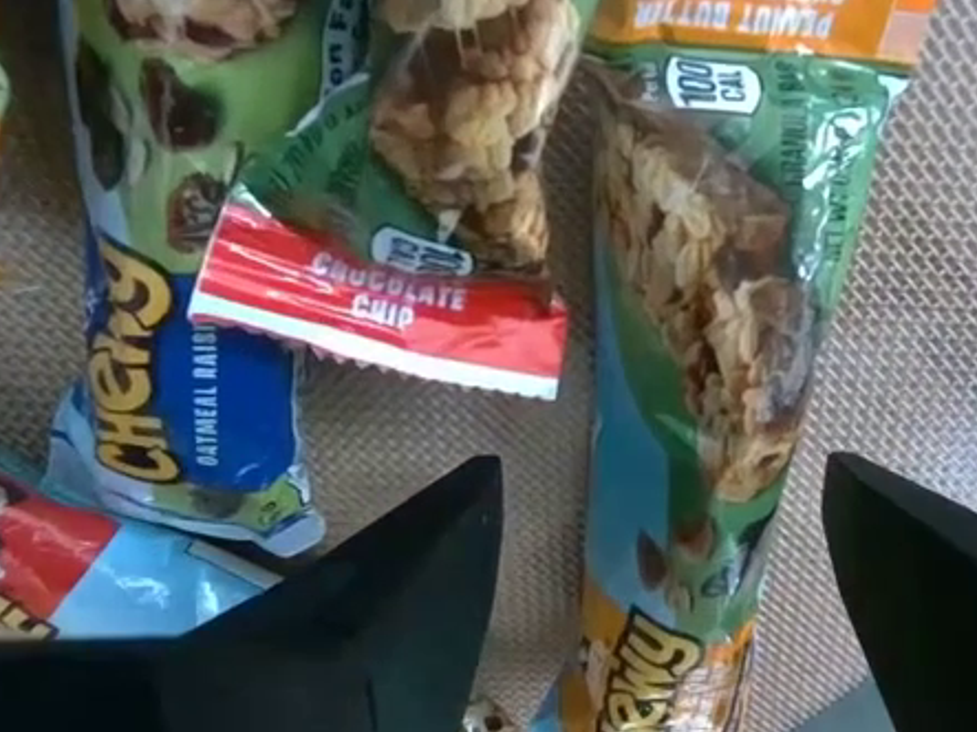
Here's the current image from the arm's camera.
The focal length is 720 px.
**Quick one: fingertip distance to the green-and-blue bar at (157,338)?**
2.7 in away.

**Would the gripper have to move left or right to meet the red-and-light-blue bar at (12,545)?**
The red-and-light-blue bar at (12,545)? left.

